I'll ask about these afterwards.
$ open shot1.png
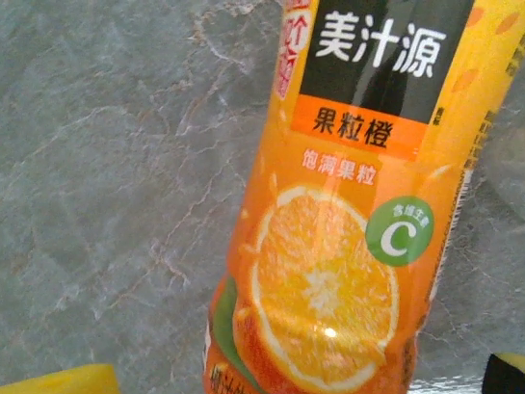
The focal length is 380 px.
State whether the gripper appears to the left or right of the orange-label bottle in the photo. left
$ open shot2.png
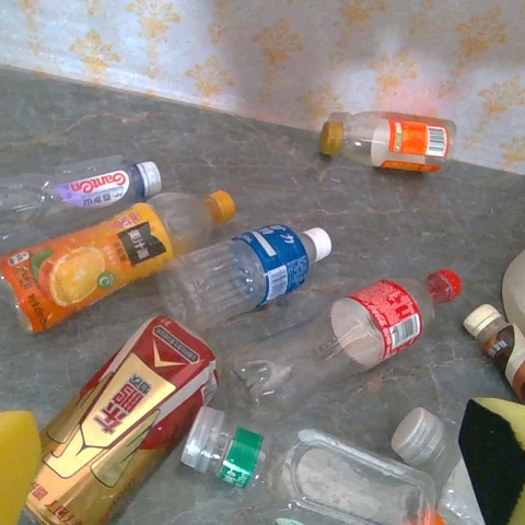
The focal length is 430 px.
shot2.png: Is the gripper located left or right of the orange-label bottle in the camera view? right
